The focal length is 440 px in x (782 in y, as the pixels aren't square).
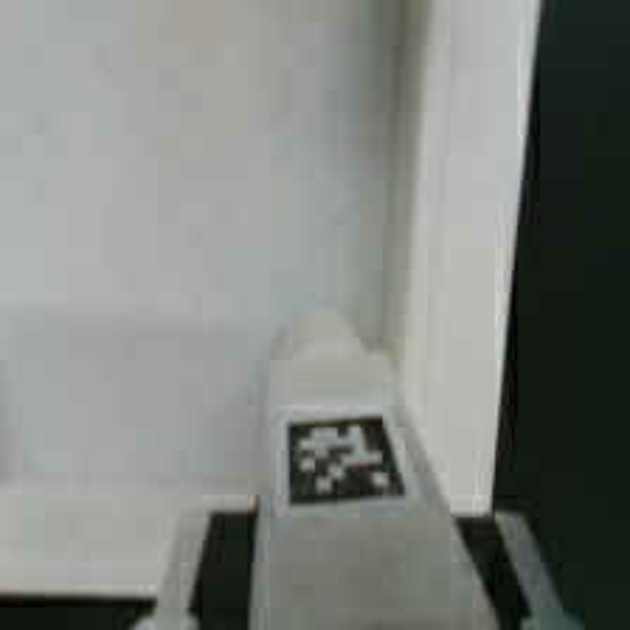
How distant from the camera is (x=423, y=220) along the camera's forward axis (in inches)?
4.51

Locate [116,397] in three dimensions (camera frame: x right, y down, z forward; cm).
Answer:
(-6.3, 1.5, 13.9)

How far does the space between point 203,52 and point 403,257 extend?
6.6 centimetres

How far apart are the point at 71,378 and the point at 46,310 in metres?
0.013

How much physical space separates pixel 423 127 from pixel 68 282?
0.106 metres

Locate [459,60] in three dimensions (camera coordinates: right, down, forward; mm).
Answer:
(35, -35, 111)

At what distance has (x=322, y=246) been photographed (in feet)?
0.453

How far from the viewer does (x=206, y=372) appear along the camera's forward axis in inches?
5.52

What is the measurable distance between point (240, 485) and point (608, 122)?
13.5 cm

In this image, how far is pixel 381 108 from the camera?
0.441ft

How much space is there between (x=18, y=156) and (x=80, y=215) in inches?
0.75

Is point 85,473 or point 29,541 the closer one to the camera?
point 29,541

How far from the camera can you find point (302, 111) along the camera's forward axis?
133 mm

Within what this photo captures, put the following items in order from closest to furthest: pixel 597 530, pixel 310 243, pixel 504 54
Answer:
pixel 504 54
pixel 310 243
pixel 597 530

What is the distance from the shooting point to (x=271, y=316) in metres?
0.140

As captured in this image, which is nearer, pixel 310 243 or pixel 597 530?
pixel 310 243

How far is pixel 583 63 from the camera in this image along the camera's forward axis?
138 millimetres

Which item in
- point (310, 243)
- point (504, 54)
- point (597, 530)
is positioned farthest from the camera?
point (597, 530)

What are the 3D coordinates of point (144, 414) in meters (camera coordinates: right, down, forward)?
(-0.055, 0.019, 0.140)

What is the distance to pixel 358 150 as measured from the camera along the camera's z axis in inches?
5.33

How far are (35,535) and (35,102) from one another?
0.068 meters

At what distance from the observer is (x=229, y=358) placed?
0.140 meters

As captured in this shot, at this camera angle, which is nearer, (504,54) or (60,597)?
(504,54)
